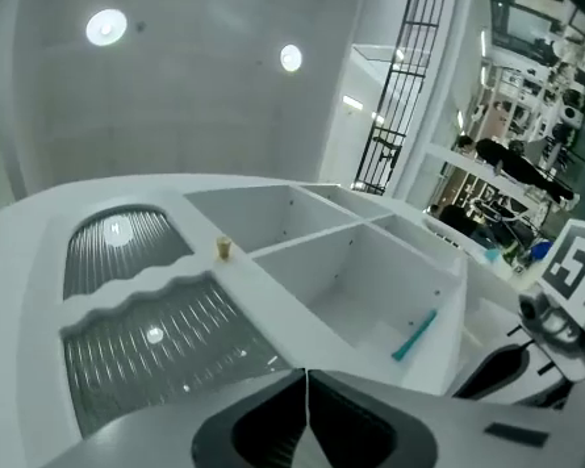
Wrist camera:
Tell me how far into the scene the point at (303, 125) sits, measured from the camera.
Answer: The point at (303, 125) sits about 523.0 cm away.
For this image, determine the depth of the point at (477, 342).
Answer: Around 44.4 cm.
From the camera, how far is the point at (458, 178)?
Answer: The point at (458, 178) sits about 486.0 cm away.
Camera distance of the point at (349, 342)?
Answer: Depth: 45.8 cm.
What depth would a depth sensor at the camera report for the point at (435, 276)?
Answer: 42.5 cm from the camera.
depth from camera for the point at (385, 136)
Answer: 490.9 cm from the camera.
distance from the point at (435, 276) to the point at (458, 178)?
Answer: Around 661.6 cm, point to point.
